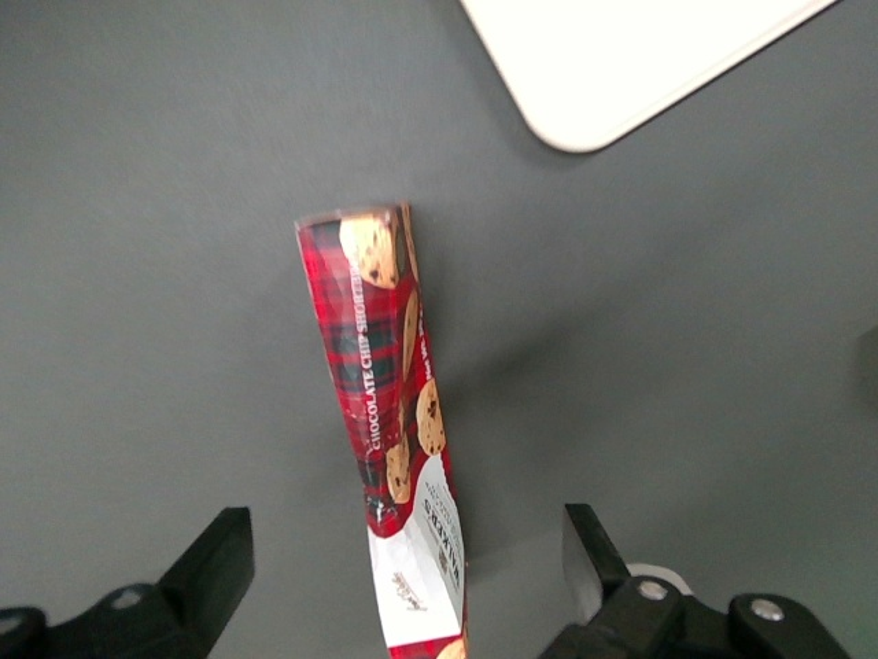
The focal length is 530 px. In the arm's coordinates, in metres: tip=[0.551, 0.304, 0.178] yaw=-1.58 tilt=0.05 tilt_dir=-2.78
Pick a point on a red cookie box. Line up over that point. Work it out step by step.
Red cookie box: at (384, 411)
Going straight down, the gripper lands at: (413, 390)
Gap right in the image ≈ -0.011 m
Gap up in the image ≈ 0.005 m (as if seen from straight overhead; perspective puts the point's pixel below the landing spot)
Image right, in the arm's axes = (cos(yaw), sin(yaw)) = (cos(-1.58), sin(-1.58)) = (-0.009, -1.000)
Image up, in the arm's axes = (-sin(yaw), cos(yaw)) = (1.000, -0.009)
Move = gap right × image right + gap up × image up = -0.011 × (-0.009, -1.000) + 0.005 × (1.000, -0.009) = (0.005, 0.011) m
Goal = tip + move = (0.551, 0.304) + (0.005, 0.011) = (0.556, 0.315) m
Distance to move = √(0.005² + 0.011²) = 0.012 m
Lined up before moving (within 0.02 m)? 0.012 < 0.02, so yes
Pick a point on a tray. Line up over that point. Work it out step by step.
Tray: at (619, 70)
Going straight down, the gripper lands at: (413, 390)
Gap right in the image ≈ 0.113 m
Gap up in the image ≈ 0.165 m
Image right, in the arm's axes = (cos(yaw), sin(yaw)) = (cos(-1.58), sin(-1.58)) = (-0.009, -1.000)
Image up, in the arm's axes = (-sin(yaw), cos(yaw)) = (1.000, -0.009)
Move = gap right × image right + gap up × image up = 0.113 × (-0.009, -1.000) + 0.165 × (1.000, -0.009) = (0.164, -0.114) m
Goal = tip + move = (0.551, 0.304) + (0.164, -0.114) = (0.715, 0.190) m
Distance to move = √(0.164² + (-0.114)²) = 0.200 m
Lined up before moving (within 0.02 m)? 0.200 ≥ 0.02, so no
